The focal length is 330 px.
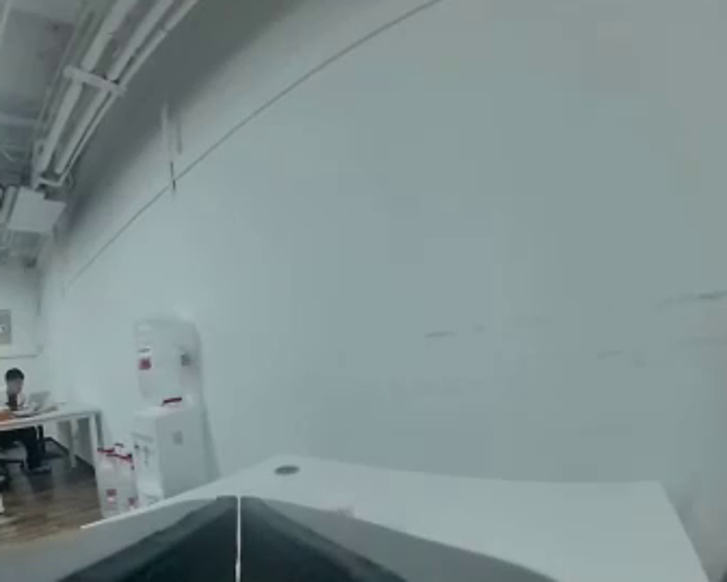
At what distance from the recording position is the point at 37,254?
3235mm

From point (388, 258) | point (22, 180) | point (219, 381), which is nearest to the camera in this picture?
point (388, 258)

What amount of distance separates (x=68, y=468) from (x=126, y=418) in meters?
1.464

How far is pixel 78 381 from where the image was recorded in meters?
2.249

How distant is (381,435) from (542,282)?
0.631m

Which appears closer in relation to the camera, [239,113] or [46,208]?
[239,113]

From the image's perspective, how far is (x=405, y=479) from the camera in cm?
67.6

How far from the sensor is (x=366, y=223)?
43.18 inches

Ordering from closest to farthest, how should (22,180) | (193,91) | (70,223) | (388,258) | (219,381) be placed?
(388,258), (219,381), (193,91), (22,180), (70,223)

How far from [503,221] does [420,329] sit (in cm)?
37.3

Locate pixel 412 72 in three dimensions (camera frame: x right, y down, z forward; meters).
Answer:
(0.198, -0.722, 1.052)

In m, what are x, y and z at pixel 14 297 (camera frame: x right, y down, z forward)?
(-4.886, -0.080, 2.939)

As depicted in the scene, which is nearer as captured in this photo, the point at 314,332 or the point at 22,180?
the point at 314,332

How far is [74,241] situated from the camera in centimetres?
244.9

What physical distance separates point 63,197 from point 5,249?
2046 mm

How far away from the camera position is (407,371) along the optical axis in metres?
0.994

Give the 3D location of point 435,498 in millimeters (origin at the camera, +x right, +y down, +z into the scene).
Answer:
(160, 385, 576)

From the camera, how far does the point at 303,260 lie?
1.194 m

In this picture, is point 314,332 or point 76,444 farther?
point 76,444

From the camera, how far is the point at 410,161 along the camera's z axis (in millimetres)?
1046

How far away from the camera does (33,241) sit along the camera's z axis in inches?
116.50

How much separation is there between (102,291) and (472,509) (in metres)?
2.714

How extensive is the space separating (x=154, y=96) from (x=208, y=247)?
144.1 cm
